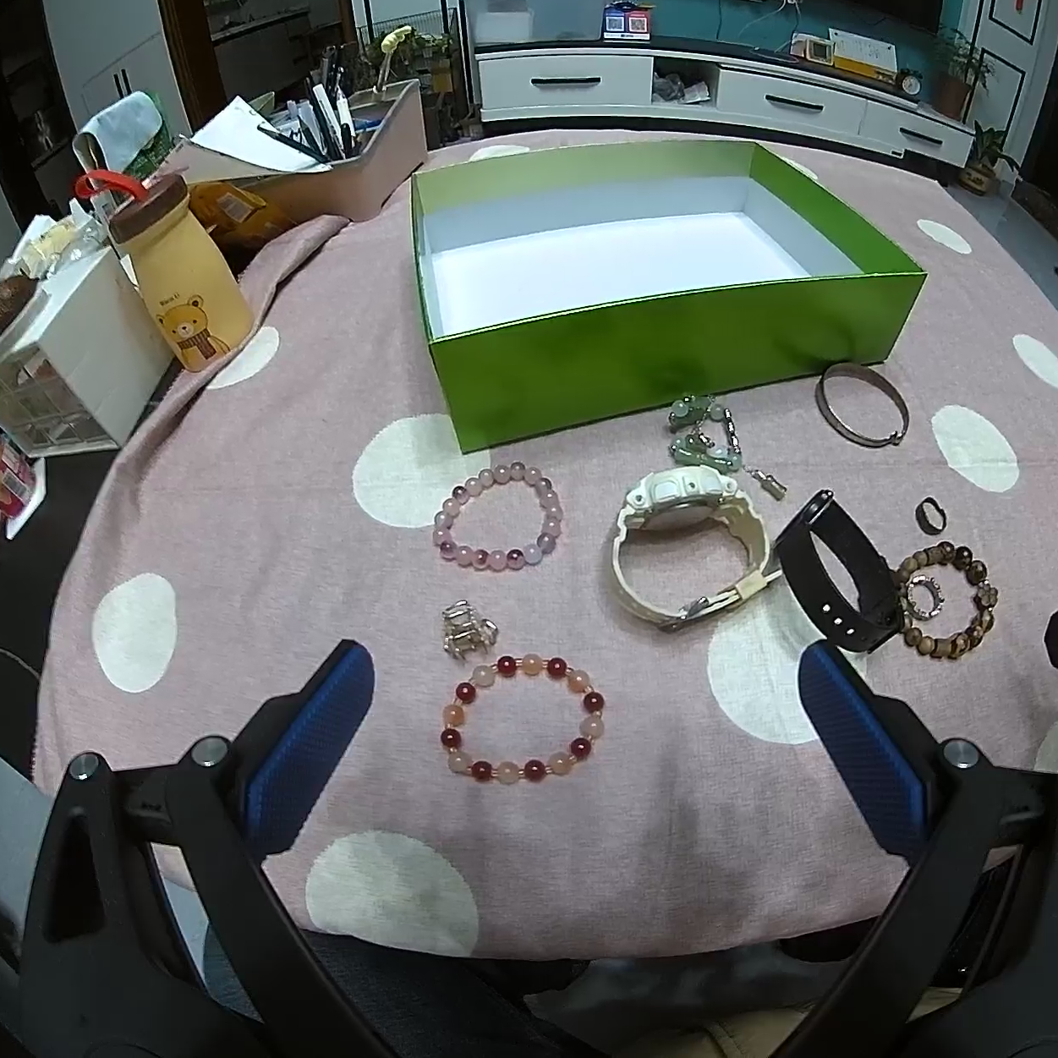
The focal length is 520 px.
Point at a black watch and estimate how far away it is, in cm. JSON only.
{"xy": [853, 628], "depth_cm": 17.3}
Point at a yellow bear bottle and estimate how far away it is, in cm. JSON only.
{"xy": [186, 284], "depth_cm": 25.1}
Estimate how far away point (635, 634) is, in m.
0.20
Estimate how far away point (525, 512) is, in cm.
23.7
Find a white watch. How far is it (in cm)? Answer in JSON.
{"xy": [675, 498], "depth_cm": 19.4}
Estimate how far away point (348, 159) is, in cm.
35.1
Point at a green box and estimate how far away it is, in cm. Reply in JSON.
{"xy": [623, 276], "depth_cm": 33.4}
